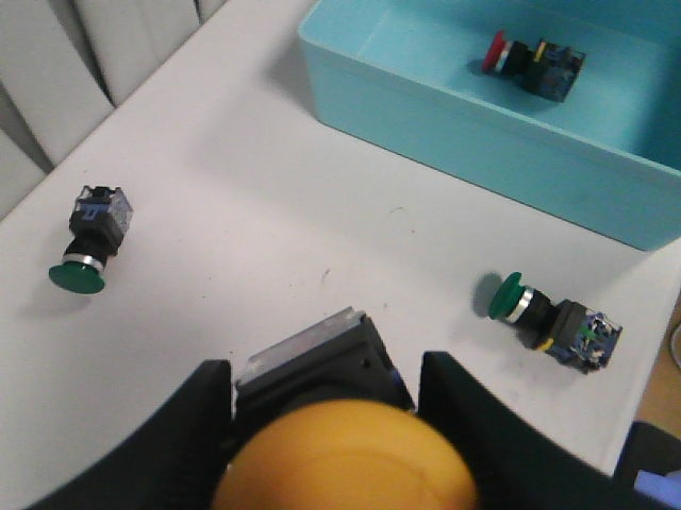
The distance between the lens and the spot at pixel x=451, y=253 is 399 millimeters.
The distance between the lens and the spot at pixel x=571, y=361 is 343 millimeters.
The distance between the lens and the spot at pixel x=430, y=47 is 487 millimeters.
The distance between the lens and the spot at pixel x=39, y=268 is 390 millimeters.
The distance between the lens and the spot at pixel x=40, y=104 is 380 millimeters.
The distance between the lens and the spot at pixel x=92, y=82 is 415 millimeters.
